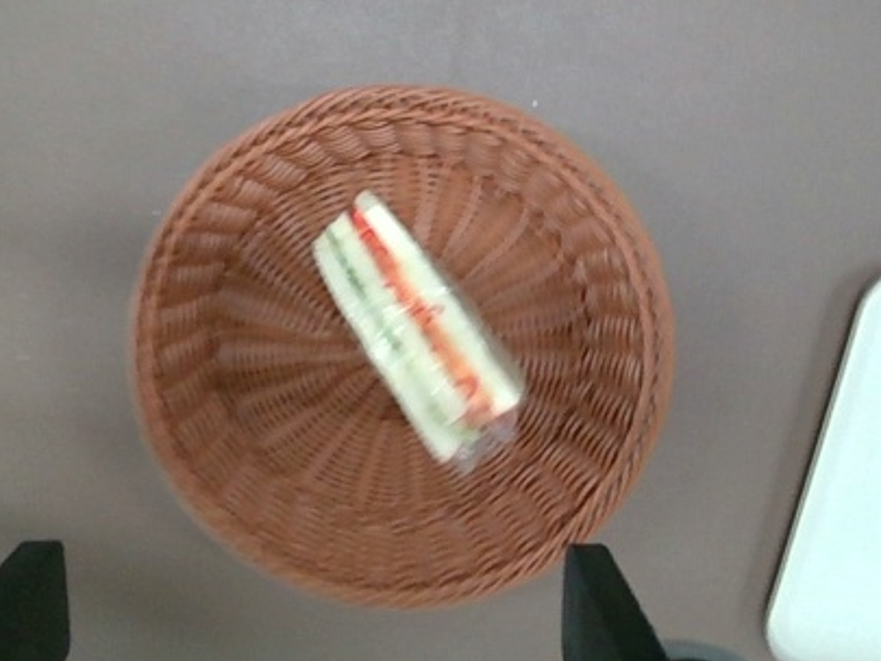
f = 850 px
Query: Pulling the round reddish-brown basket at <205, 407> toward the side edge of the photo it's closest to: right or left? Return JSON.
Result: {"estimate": "left"}
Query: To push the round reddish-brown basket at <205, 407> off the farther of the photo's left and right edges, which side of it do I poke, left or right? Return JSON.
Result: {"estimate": "left"}
